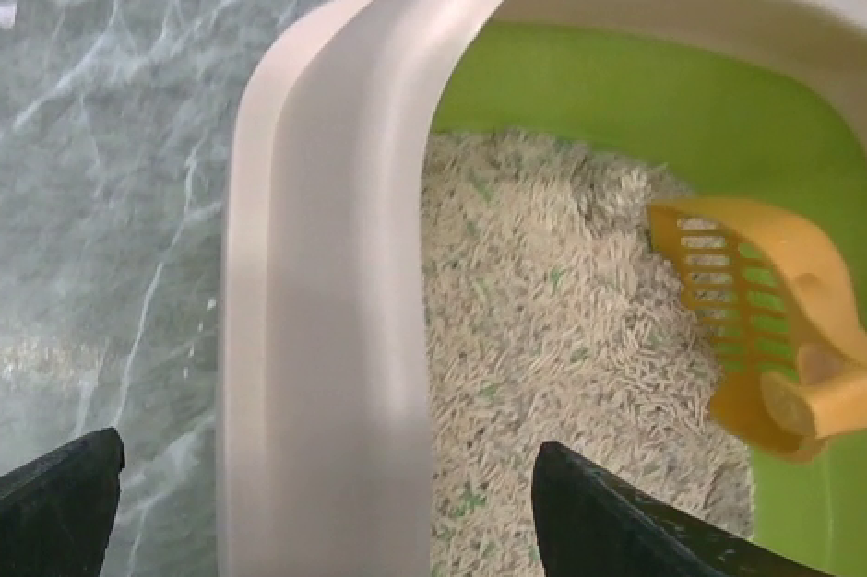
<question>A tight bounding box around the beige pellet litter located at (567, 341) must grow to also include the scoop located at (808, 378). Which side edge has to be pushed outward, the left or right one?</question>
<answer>right</answer>
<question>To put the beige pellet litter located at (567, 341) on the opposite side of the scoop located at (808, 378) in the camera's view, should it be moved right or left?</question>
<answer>right</answer>
